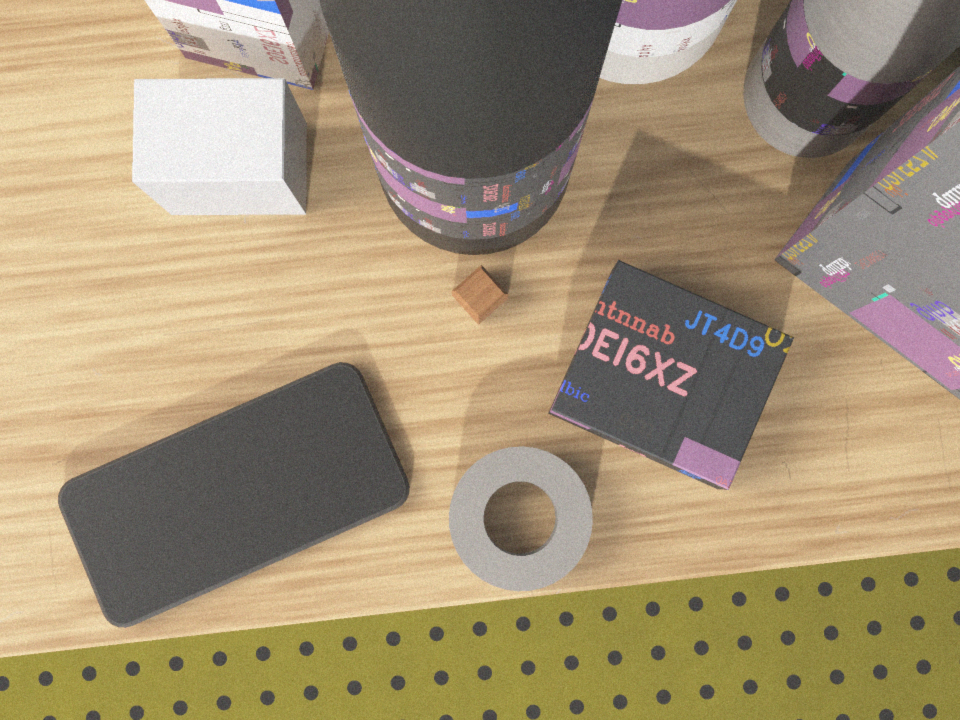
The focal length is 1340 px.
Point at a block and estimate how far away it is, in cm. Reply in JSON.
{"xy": [479, 294], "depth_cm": 58.6}
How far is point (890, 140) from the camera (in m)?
0.50
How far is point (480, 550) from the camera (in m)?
0.57
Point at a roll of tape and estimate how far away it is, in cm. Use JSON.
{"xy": [552, 551], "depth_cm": 57.4}
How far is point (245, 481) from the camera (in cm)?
58.8
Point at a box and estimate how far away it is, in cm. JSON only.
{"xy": [220, 146], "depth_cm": 53.8}
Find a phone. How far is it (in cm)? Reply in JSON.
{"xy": [233, 494], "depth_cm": 58.7}
